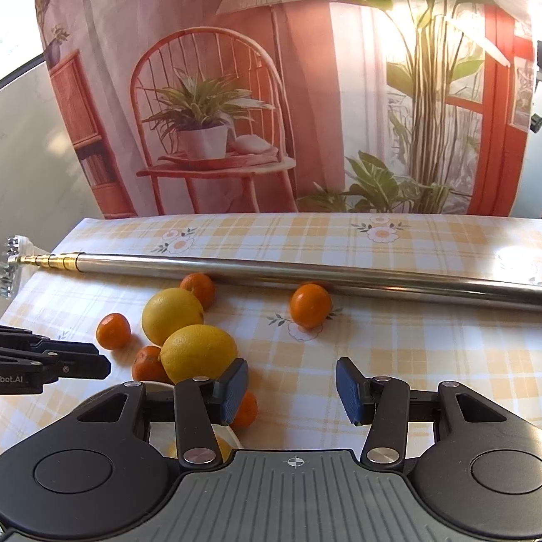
- When swapping the lone mandarin at (x=309, y=305) and the lemon, which object travels toward the right of the frame: the lemon or the lone mandarin at (x=309, y=305)?
= the lemon
- To help a person at the camera spot the lone mandarin at (x=309, y=305), should I tell them it's right or left of the lemon?
= right
